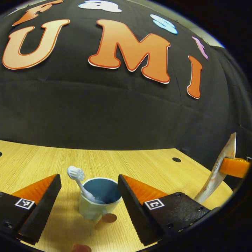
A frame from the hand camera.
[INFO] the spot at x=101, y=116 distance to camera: 45.8 cm
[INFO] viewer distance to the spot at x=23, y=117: 32.1 cm
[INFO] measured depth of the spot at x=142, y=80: 46.5 cm
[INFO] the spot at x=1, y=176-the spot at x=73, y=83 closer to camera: the spot at x=1, y=176
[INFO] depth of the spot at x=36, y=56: 24.5 cm
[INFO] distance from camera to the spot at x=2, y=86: 22.0 cm
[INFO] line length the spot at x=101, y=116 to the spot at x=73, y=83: 19.1 cm
